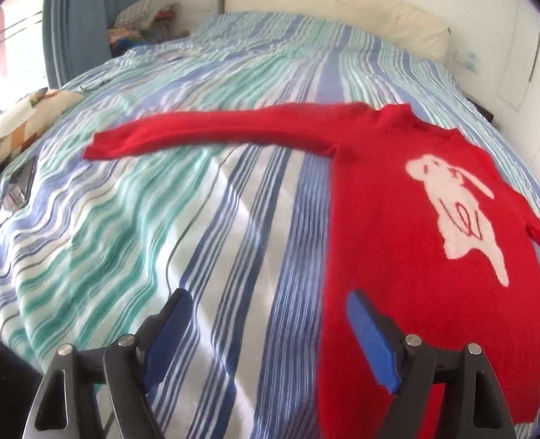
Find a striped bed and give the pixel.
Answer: column 203, row 221
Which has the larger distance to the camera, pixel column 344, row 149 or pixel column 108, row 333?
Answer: pixel column 344, row 149
